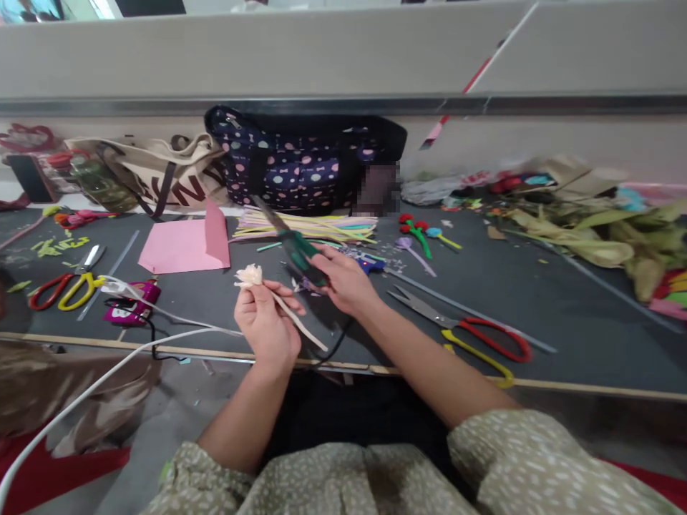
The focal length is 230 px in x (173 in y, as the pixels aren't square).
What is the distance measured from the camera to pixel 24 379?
1.140ft

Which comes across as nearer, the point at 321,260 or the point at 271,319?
the point at 271,319

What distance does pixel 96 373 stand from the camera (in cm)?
45.5

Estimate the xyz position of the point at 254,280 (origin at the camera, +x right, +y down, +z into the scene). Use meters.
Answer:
(-0.096, 0.033, 0.229)

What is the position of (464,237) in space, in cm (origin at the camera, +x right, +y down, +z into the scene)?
(26.6, -6.0, 62.7)

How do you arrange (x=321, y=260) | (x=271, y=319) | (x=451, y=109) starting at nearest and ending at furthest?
(x=271, y=319) < (x=321, y=260) < (x=451, y=109)

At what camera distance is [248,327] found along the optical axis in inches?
9.20

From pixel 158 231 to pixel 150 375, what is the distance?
0.651 meters

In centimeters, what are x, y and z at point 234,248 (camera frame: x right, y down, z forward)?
(-25.9, -2.9, 49.3)

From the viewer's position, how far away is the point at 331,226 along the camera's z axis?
0.520 m

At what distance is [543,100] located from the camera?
549 mm

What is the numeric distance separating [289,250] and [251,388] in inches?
8.43

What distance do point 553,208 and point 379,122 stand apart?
1.626ft

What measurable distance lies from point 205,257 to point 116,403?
71.4cm

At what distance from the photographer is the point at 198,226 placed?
19.03 inches

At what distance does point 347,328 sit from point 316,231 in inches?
10.72

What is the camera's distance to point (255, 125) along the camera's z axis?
39.7cm

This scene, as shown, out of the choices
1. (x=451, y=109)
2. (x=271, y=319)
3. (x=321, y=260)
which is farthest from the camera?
(x=451, y=109)

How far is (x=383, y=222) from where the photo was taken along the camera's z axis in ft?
2.001

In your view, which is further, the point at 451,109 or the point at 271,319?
the point at 451,109

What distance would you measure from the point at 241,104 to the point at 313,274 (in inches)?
20.64

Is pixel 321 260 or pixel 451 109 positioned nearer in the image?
pixel 321 260

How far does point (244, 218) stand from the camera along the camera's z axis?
1.607ft
